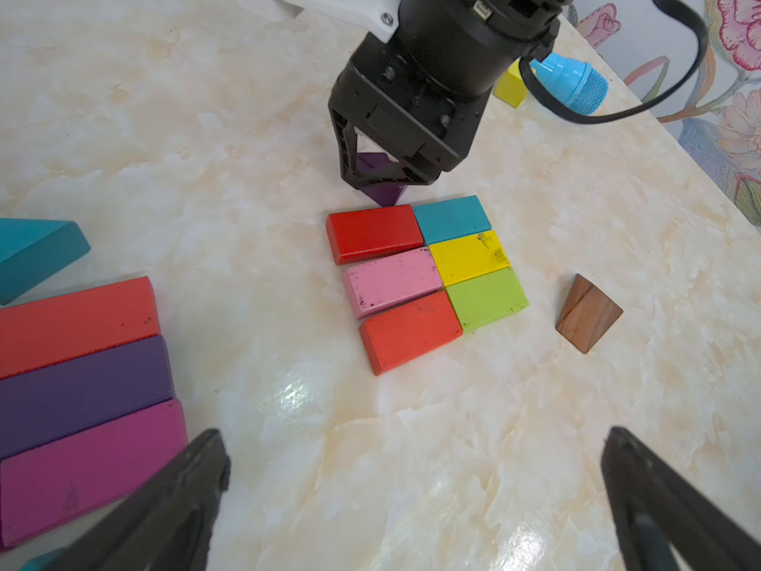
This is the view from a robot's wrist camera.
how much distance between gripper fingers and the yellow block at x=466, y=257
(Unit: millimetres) 185 mm
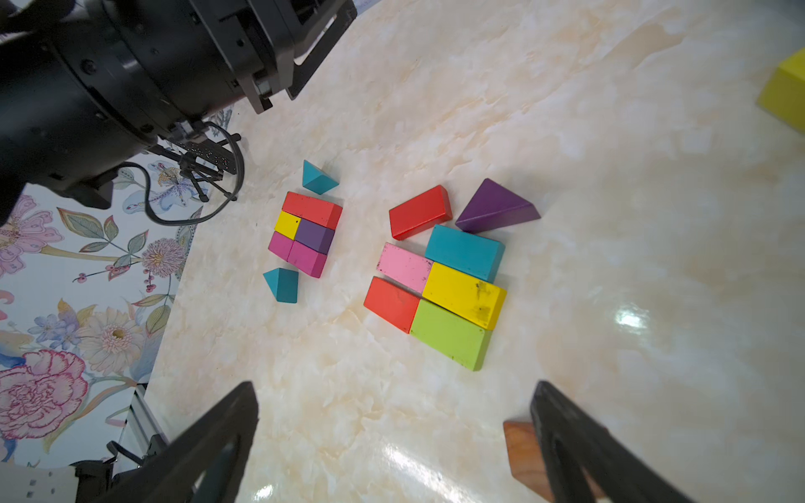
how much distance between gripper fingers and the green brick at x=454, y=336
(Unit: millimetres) 132 mm
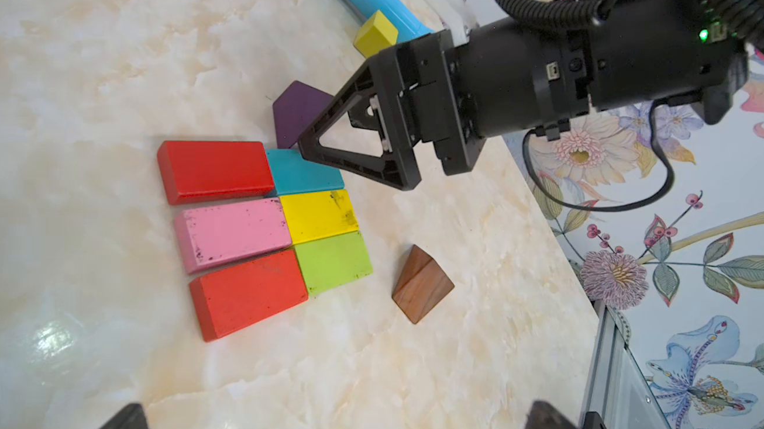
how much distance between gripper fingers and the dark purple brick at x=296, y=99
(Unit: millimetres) 201 mm
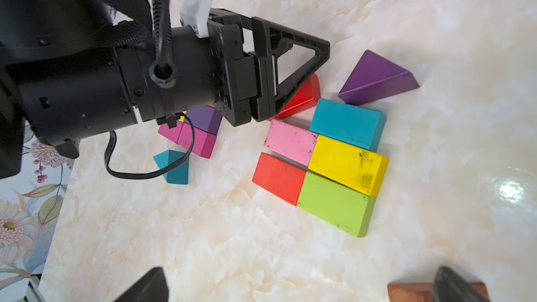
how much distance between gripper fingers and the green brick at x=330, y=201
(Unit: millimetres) 128 mm
